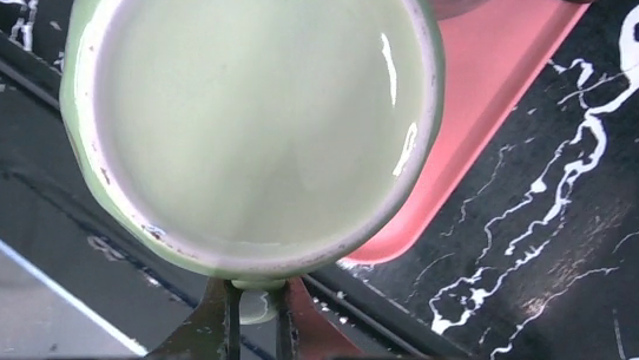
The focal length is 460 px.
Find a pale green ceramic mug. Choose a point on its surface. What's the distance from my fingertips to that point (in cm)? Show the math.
Where the fingertips would meet: at (260, 276), depth ≈ 14.9 cm
Pale green ceramic mug: at (255, 72), depth ≈ 8.8 cm
Ahead = object depth − fingertip depth = 8.8 − 14.9 = -6.1 cm
Right of the fingertips ≈ 0.0 cm
Down from the fingertips ≈ -4.7 cm
Straight-line distance = √(ahead² + right² + down²) = √((-6.1)² + 0.0² + (-4.7)²) = 7.7 cm
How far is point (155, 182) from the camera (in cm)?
9.4
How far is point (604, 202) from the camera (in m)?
0.234
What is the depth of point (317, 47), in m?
0.088
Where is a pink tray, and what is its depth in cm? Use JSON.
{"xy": [522, 25], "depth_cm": 22.3}
